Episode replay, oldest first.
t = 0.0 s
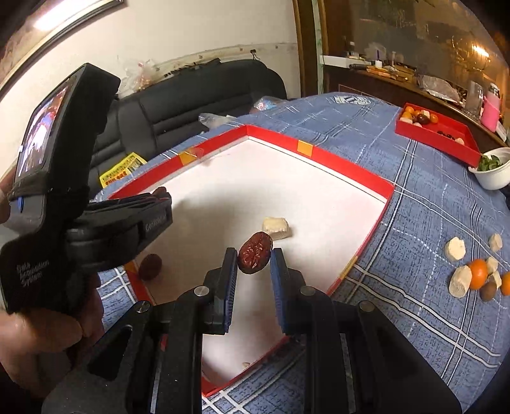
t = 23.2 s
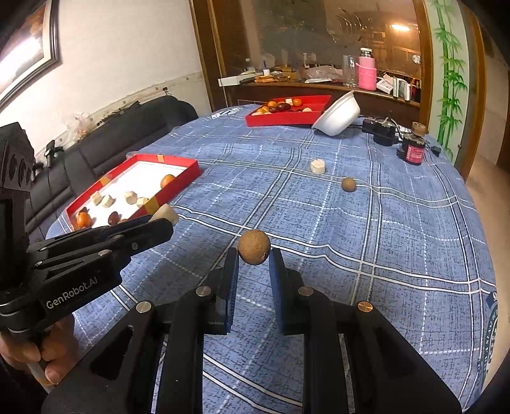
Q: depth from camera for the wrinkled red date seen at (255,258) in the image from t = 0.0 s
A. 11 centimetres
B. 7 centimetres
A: A
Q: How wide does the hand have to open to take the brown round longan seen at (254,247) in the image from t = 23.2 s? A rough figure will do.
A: 2 centimetres
